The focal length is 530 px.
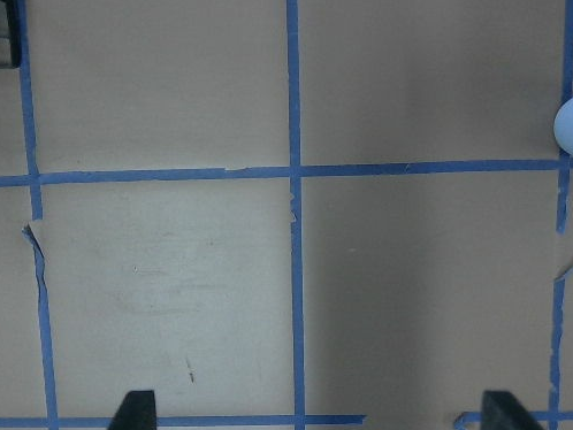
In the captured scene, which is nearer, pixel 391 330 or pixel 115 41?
pixel 115 41

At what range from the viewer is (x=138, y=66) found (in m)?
0.47

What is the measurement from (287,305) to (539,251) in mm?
237

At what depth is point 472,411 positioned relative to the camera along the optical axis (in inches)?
20.26

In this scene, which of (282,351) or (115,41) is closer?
(115,41)

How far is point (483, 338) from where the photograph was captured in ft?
1.66

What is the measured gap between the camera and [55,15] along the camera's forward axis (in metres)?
0.47

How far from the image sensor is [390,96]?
47.8 cm

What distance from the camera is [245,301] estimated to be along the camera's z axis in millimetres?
502

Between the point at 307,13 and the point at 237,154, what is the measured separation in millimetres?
139

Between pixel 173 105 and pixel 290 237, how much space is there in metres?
0.16

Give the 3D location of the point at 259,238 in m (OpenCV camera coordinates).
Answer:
(-0.025, 0.022, 0.495)

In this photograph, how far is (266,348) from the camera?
50.8cm

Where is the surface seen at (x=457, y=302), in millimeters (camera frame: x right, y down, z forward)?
(159, 82, 501)

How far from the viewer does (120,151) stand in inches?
19.08

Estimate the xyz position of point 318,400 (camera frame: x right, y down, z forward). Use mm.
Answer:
(30, 178, 514)

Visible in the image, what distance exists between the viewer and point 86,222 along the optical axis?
49.3cm

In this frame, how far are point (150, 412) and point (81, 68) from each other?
1.352ft

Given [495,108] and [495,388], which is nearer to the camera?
[495,108]

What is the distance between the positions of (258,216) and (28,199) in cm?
21.5

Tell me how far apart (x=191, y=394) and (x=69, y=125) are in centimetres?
27.8
